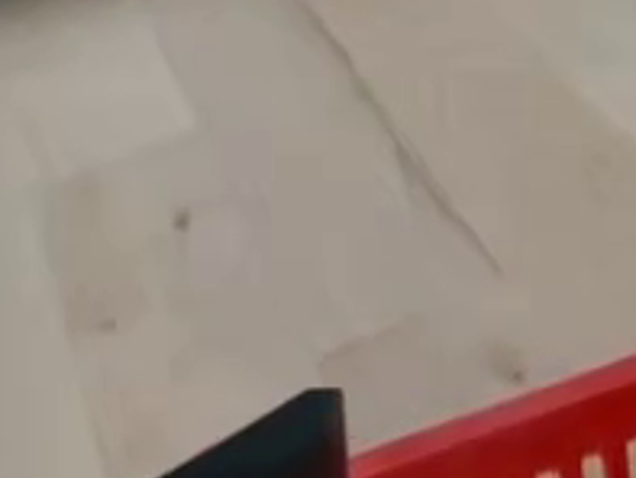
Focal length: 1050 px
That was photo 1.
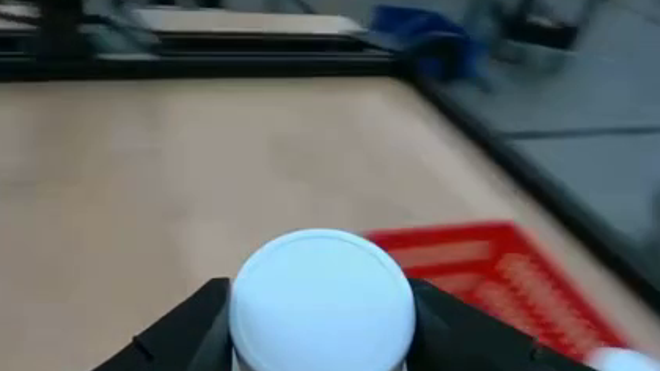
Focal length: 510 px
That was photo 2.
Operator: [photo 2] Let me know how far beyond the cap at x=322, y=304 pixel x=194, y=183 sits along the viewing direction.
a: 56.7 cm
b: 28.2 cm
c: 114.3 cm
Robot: b
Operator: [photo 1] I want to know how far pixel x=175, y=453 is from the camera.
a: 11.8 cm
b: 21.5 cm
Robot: b
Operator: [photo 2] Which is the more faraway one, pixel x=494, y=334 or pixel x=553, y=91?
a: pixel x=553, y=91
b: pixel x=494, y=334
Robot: a
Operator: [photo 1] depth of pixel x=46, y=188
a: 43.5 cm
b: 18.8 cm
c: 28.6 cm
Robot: c
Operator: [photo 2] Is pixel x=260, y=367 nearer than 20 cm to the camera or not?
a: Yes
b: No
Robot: a
